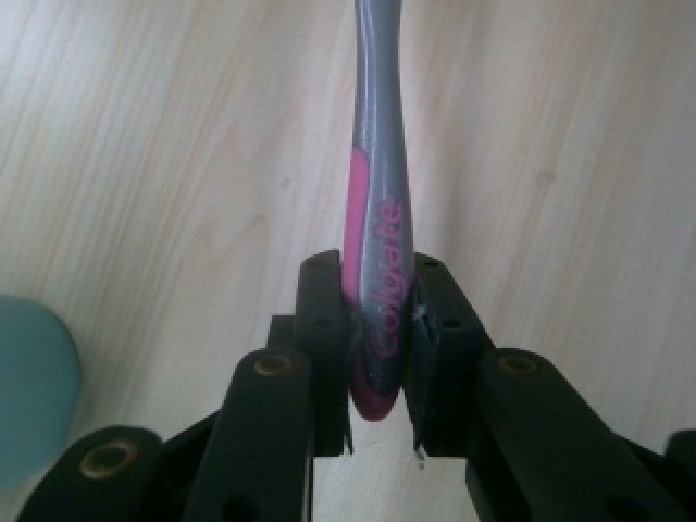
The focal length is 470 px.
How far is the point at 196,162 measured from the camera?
175 mm

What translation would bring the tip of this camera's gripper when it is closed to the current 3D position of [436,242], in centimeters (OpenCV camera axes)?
(2.5, -1.4, 4.3)

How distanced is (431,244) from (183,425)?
4.28 inches

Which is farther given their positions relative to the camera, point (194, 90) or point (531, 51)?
point (194, 90)

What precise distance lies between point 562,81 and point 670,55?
0.102 ft

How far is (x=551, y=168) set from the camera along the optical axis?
0.152 meters

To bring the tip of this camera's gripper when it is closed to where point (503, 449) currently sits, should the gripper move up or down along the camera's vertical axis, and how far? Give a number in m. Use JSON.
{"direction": "down", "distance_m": 0.016}

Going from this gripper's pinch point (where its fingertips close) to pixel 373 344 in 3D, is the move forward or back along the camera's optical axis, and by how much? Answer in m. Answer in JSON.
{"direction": "back", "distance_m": 0.025}

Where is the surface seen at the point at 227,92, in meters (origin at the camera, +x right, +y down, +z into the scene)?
(-0.046, -0.063, 0.175)

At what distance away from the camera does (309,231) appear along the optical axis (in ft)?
0.541

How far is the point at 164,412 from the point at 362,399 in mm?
109

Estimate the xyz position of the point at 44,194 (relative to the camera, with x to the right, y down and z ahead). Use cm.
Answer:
(-12.5, -2.7, 18.7)

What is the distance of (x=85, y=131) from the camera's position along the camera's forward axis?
186 millimetres

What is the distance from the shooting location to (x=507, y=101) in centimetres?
15.6

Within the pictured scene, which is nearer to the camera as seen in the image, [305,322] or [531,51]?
[305,322]

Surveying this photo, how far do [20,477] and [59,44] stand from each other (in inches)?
6.75

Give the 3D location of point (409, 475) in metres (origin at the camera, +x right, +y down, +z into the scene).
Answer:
(0.020, 0.070, 0.154)

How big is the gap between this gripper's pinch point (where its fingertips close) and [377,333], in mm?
26

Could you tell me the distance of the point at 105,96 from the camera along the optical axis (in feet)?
0.610

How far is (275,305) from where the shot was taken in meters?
0.165

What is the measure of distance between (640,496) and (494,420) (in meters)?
0.018

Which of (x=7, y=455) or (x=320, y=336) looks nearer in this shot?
(x=320, y=336)

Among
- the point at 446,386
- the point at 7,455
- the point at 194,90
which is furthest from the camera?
the point at 194,90

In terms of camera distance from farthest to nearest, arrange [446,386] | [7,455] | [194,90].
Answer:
1. [194,90]
2. [7,455]
3. [446,386]

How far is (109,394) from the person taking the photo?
0.174 meters

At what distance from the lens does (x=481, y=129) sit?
0.514ft
